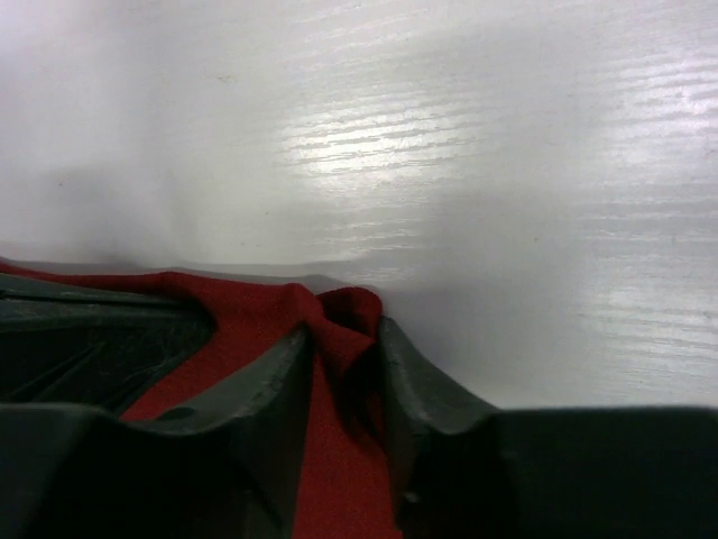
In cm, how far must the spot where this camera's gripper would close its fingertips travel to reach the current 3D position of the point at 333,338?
0.5

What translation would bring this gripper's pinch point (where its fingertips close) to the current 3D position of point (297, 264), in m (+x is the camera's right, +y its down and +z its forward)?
(-0.017, -0.022, 0.008)

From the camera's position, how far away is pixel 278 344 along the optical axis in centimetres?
12.0

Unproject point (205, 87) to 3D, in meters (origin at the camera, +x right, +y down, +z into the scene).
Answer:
(-0.053, -0.063, 0.149)

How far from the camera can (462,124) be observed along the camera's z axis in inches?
4.83

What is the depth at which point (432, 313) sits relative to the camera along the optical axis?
0.144 m

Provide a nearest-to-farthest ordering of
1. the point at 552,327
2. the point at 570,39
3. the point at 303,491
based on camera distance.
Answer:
the point at 570,39, the point at 552,327, the point at 303,491

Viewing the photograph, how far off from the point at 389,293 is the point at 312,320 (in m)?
0.028

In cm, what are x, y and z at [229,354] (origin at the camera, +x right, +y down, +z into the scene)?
(-5.3, 3.3, 17.8)

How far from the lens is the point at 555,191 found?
11.9 cm

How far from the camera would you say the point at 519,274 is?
0.130m

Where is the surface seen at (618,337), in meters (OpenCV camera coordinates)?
(0.073, 0.018, 0.125)

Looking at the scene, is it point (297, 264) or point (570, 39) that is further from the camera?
point (297, 264)

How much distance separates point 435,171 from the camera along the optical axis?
0.425 feet

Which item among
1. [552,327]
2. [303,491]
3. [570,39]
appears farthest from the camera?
[303,491]

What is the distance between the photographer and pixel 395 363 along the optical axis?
0.102m

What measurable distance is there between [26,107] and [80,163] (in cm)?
3.4

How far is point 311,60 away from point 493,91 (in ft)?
0.180

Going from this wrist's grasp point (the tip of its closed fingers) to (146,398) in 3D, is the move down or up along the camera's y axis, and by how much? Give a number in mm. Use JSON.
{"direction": "down", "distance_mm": 37}

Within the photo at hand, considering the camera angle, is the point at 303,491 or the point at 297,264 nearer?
the point at 297,264

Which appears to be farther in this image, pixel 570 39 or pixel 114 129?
pixel 114 129

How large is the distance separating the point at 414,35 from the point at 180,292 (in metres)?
0.123

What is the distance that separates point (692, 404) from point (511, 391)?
49 mm

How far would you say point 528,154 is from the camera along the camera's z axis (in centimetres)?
11.9

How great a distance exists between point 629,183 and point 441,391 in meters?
0.075

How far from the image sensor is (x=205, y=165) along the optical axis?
159mm

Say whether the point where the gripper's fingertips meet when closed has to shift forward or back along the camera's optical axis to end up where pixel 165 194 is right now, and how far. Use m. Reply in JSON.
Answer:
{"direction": "forward", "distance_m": 0.021}
